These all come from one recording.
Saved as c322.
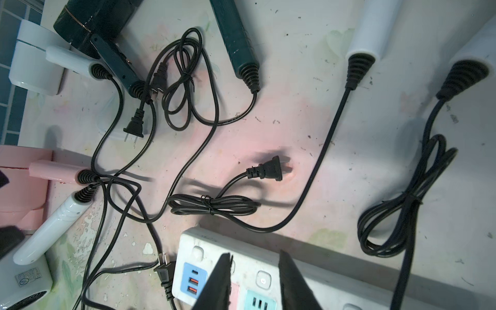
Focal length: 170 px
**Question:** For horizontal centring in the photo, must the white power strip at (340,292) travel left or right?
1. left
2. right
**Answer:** 1

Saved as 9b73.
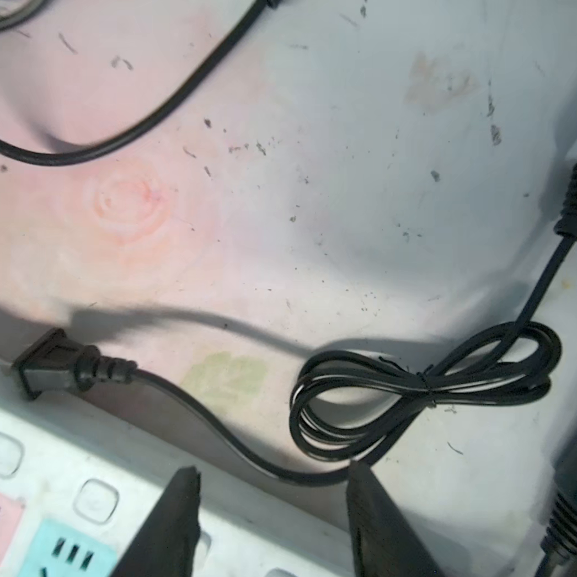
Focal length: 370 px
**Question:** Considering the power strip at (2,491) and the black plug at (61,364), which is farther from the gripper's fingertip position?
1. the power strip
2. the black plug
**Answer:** 1

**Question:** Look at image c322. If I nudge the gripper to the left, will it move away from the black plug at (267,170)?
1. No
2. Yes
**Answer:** 2

